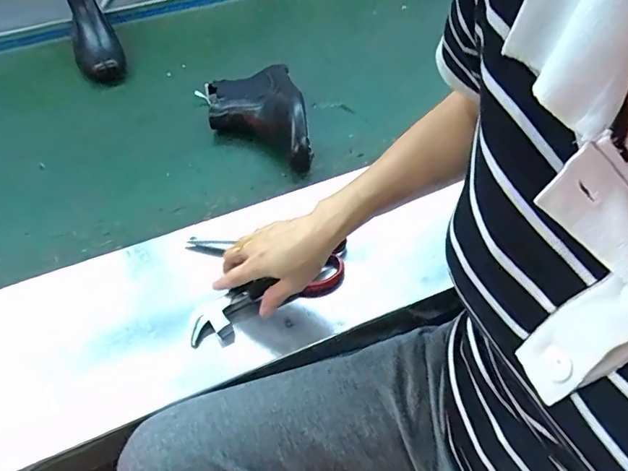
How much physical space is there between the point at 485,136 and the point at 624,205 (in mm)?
74

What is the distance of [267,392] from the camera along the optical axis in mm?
451

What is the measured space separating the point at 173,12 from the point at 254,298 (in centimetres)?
91.8

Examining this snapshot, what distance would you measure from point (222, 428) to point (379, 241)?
10.91 inches

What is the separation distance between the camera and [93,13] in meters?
0.86

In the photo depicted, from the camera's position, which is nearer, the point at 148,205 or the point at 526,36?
the point at 526,36

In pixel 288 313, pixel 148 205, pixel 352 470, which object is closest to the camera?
pixel 352 470

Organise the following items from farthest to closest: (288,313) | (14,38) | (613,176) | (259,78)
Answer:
(14,38) → (259,78) → (288,313) → (613,176)

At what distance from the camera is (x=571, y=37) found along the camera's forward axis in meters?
0.19

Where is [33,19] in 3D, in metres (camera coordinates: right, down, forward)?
(-0.630, -0.486, 1.031)

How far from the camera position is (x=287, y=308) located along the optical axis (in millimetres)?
531

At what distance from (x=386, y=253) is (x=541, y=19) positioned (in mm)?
382

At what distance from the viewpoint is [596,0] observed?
0.18 metres

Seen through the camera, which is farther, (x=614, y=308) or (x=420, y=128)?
(x=420, y=128)

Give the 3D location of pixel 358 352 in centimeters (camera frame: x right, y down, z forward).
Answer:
(4.9, 12.7, 50.5)

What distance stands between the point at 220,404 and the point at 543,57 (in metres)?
0.38

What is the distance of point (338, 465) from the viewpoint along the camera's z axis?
43.1 centimetres

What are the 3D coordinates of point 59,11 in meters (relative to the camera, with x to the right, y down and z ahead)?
(-0.584, -0.515, 1.054)

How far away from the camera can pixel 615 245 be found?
192 millimetres

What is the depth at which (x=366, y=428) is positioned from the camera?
441mm

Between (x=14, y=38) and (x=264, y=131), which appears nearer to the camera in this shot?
(x=264, y=131)

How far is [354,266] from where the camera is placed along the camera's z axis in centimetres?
56.6

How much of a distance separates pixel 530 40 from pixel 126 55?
968 millimetres
